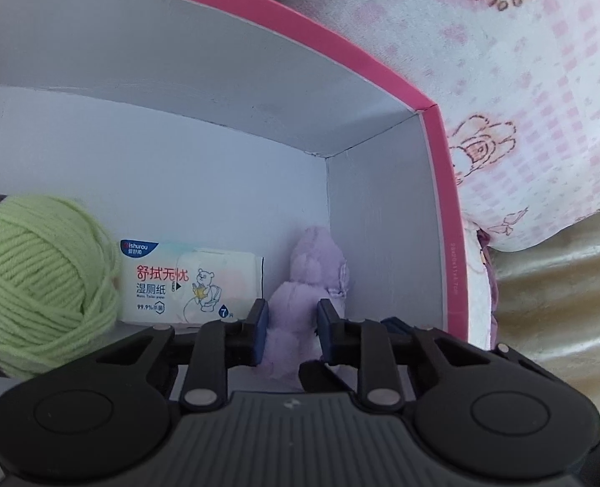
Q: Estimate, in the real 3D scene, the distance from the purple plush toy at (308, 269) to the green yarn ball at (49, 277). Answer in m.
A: About 0.121 m
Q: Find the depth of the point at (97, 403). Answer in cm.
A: About 5.0 cm
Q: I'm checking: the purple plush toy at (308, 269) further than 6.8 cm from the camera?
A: Yes
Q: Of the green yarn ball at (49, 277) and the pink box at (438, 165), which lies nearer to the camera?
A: The green yarn ball
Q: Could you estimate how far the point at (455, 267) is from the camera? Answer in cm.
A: About 15.7 cm
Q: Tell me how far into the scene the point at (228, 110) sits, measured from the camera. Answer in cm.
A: About 18.3 cm
